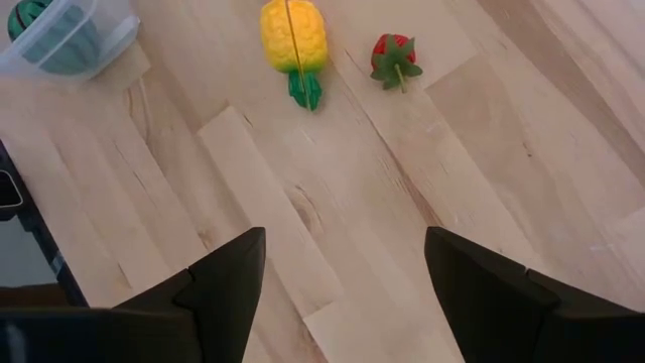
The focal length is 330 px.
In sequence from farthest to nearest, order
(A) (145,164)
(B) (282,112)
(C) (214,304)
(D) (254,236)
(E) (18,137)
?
(E) (18,137) → (A) (145,164) → (B) (282,112) → (D) (254,236) → (C) (214,304)

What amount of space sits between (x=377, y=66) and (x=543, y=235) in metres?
0.17

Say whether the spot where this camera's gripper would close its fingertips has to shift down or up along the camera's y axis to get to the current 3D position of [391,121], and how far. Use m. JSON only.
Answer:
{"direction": "up", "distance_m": 0.068}

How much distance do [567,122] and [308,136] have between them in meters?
0.19

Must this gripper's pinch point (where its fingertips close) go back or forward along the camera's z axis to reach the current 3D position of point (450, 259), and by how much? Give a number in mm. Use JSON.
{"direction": "back", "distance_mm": 18}

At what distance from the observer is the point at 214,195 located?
293mm

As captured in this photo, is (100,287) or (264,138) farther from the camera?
(100,287)

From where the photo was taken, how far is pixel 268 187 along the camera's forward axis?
11.07 inches

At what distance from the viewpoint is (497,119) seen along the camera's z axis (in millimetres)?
241

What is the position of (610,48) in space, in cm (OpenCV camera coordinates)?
(20.1, -9.4, 22.4)

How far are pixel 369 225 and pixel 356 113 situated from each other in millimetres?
90

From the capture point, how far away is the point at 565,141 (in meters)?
0.23

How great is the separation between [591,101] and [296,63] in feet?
0.69

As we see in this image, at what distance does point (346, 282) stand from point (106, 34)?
0.966 feet

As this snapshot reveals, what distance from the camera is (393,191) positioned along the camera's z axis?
258mm

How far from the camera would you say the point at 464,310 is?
0.279 feet

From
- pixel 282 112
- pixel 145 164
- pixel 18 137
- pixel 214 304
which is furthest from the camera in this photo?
pixel 18 137

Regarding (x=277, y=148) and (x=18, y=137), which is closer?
(x=277, y=148)

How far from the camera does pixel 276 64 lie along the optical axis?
0.24m

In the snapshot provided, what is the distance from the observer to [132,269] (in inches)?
12.34

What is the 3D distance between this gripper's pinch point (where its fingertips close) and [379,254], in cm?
16.1

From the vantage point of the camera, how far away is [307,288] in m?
0.28

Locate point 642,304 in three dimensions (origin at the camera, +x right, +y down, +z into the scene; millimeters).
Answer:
(220, 82, 222)

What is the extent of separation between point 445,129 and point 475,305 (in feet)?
0.63

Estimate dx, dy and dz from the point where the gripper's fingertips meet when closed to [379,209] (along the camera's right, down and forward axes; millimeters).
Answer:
(37, 1, 152)

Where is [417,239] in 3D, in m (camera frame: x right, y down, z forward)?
(0.076, 0.043, 0.255)

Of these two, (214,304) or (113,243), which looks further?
(113,243)
